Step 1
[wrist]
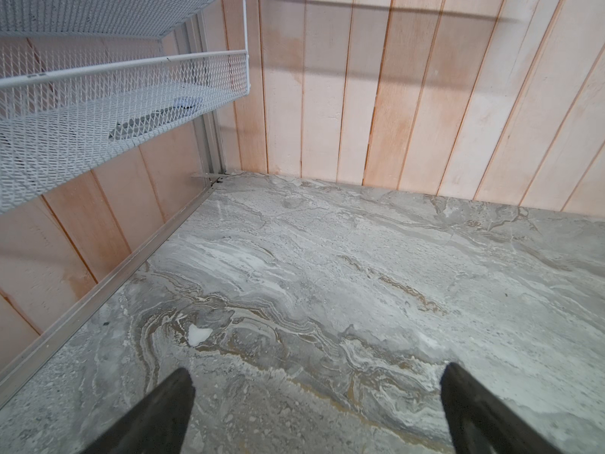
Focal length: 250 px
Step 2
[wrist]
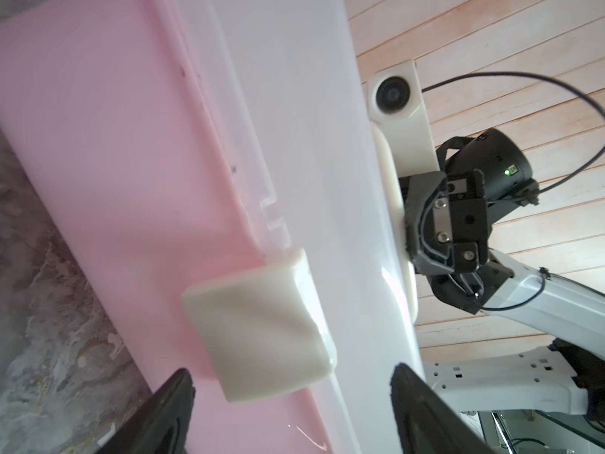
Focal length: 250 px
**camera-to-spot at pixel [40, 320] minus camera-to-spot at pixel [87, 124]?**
4.0cm, approximately.

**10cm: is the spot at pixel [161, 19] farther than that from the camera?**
no

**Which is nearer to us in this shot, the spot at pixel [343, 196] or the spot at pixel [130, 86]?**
Closer: the spot at pixel [130, 86]

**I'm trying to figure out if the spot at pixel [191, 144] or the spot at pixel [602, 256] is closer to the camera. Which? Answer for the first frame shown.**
The spot at pixel [602, 256] is closer to the camera.

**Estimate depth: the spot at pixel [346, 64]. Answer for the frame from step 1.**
Approximately 39.5cm.

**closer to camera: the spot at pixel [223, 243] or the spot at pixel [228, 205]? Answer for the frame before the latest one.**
The spot at pixel [223, 243], by the look of it.

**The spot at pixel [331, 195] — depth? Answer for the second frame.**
It's about 9.7cm away.

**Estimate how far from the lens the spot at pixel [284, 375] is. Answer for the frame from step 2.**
Close to 9.2cm.

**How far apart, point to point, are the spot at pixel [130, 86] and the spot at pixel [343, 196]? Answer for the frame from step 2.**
The distance is about 7.7cm.

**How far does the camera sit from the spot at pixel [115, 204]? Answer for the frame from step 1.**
Somewhere near 33.7cm.

